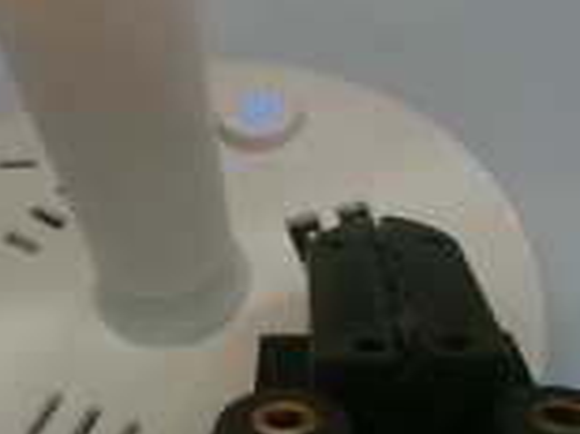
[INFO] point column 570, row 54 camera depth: 8 in
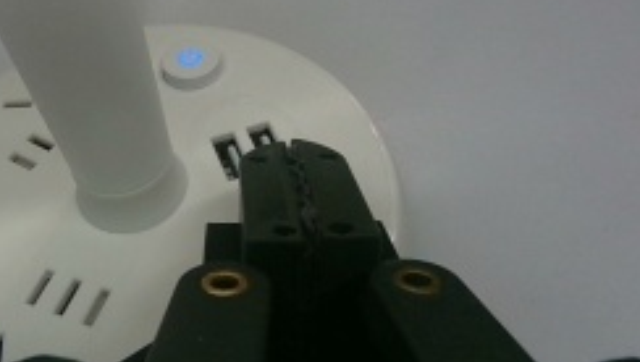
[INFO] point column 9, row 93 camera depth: 5 in
